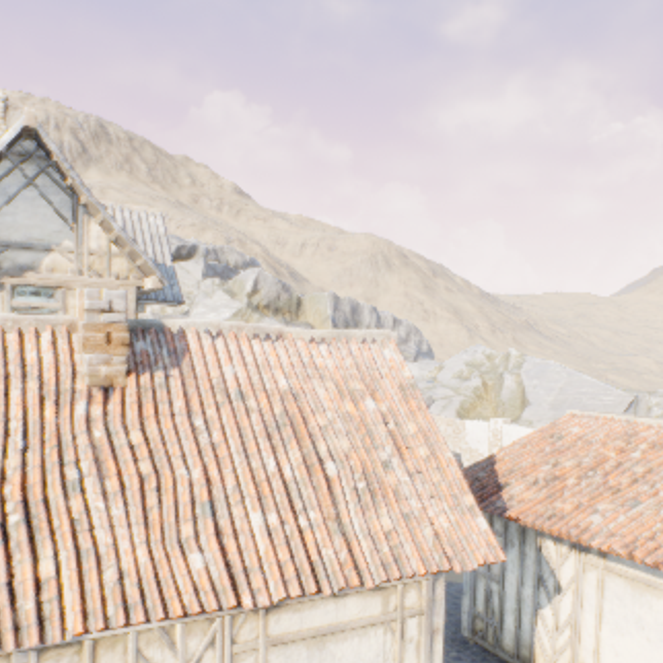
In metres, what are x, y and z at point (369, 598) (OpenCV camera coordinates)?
(0.46, 3.25, 7.59)

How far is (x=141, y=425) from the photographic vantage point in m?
8.04

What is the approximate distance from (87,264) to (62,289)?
2.47 feet

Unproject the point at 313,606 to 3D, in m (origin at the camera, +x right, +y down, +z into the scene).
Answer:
(-0.20, 3.20, 7.26)

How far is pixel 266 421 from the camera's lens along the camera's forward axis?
349 inches

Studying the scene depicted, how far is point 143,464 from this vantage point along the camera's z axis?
7.68m

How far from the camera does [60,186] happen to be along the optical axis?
46.7ft

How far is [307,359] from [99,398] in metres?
3.13

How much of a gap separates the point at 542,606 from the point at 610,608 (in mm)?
1495

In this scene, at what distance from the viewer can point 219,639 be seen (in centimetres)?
671

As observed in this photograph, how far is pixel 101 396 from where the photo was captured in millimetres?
8159

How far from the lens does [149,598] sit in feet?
21.3

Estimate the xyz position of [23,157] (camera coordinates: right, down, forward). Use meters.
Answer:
(-6.07, -3.31, 13.97)

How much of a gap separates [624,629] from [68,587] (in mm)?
7935

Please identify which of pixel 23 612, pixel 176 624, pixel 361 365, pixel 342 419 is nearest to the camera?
pixel 23 612

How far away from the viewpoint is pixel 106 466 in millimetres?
7494

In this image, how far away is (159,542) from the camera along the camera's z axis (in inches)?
273

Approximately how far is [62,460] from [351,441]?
3.66 metres

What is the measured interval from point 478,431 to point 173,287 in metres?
14.3

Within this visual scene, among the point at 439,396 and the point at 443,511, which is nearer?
the point at 443,511

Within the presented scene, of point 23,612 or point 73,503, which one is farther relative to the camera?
point 73,503

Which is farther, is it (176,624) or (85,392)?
(85,392)

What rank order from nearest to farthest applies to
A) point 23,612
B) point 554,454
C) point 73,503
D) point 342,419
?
point 23,612 < point 73,503 < point 342,419 < point 554,454
